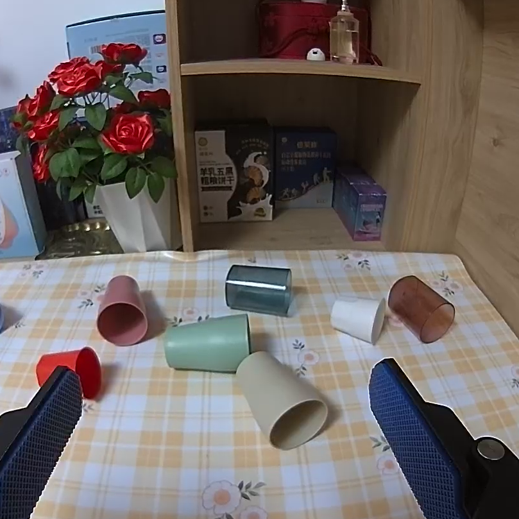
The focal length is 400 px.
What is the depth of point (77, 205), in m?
0.936
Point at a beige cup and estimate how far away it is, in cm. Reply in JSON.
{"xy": [287, 406], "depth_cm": 35.9}
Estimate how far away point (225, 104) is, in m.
0.895
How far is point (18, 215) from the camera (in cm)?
77.0
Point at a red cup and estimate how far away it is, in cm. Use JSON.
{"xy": [84, 360], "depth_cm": 44.8}
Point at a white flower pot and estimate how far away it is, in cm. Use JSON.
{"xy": [144, 224], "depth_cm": 70.3}
